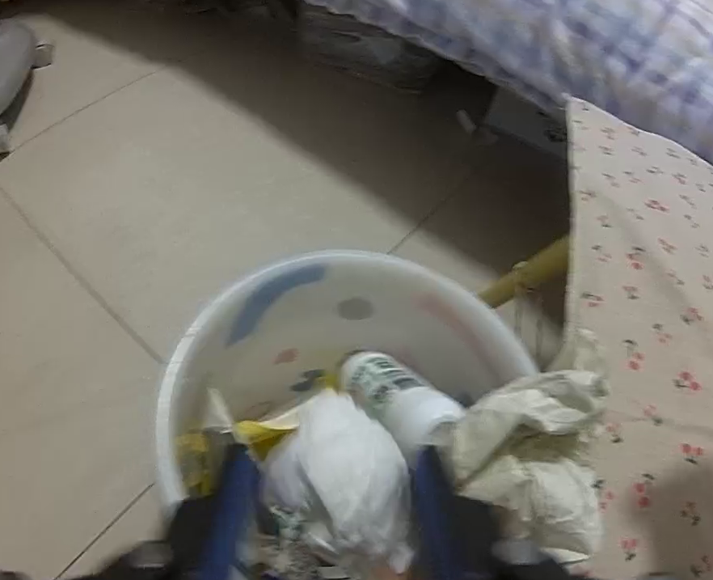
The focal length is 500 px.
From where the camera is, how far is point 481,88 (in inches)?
37.96

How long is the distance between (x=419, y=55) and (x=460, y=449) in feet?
2.73

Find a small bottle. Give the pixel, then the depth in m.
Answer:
[392, 389], 0.236 m

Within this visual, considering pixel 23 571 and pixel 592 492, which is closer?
pixel 592 492

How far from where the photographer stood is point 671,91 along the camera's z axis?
16.50 inches

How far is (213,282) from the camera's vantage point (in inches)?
23.27

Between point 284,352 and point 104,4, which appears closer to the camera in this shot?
point 284,352

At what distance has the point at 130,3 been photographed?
3.286ft

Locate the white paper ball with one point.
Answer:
[343,474]

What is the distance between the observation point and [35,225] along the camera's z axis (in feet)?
1.93

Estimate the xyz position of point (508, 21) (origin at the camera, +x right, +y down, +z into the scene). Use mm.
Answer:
(173, -306, 488)

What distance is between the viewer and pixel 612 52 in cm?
44.7

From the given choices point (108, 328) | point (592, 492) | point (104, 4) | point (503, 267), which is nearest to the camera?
point (592, 492)

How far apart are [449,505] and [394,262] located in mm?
171

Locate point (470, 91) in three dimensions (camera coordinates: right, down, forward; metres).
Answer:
(0.236, -0.414, 0.957)

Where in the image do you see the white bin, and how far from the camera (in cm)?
[222,345], 23.6 cm

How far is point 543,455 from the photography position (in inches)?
7.57

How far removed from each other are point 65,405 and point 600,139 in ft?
1.93

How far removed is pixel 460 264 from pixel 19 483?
0.62 m

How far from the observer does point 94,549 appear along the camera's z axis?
38.8 cm
